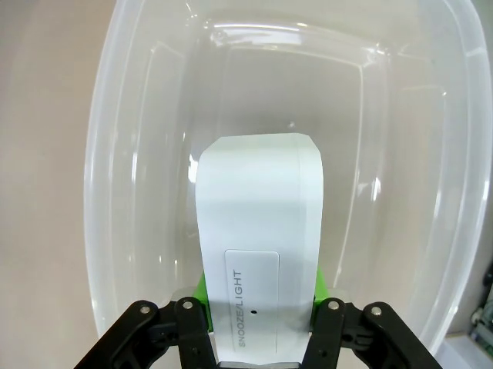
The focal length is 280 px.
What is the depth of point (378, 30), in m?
0.20
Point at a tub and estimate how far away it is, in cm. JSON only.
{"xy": [101, 193], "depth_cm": 12.4}
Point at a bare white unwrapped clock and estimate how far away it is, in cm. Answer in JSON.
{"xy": [258, 231], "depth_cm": 9.4}
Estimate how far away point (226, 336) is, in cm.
11.4
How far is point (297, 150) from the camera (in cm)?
9.1
